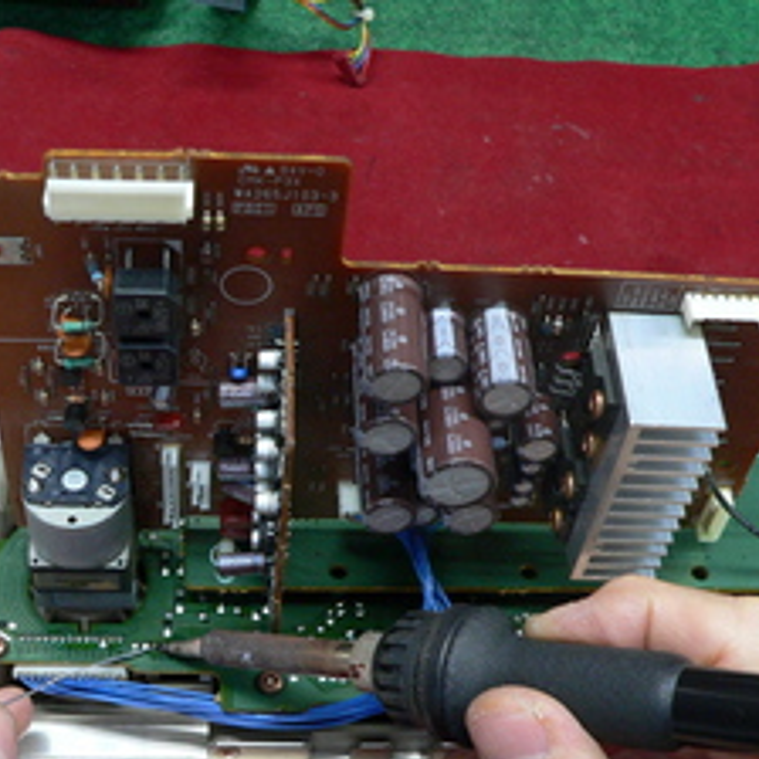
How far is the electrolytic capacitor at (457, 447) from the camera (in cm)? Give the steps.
Edges: (457, 384), (457, 508)
Actual size: about 2.8 cm
Apparent size = 508 - 384 = 124 px
Focal length: about 1340 px
Depth = focal length * actual size / apparent size = 1340 * 2.8 / 124 = 30.3 cm
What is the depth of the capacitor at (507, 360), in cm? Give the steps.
Edges: (497, 303), (507, 418)
Actual size: about 2.5 cm
Apparent size = sqrt((507 - 497)^2 + (418 - 303)^2) = 115 px
Depth = focal length * actual size / apparent size = 1340 * 2.5 / 115 = 29.1 cm
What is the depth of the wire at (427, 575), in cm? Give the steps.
Edges: (410, 528), (438, 612)
Actual size: about 2.2 cm
Apparent size = sqrt((438 - 410)^2 + (612 - 528)^2) = 89 px
Depth = focal length * actual size / apparent size = 1340 * 2.2 / 89 = 33.1 cm
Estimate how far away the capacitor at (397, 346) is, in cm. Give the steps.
Edges: (390, 273), (394, 403)
Actual size: about 2.8 cm
Apparent size = sqrt((394 - 390)^2 + (403 - 273)^2) = 130 px
Depth = focal length * actual size / apparent size = 1340 * 2.8 / 130 = 28.9 cm
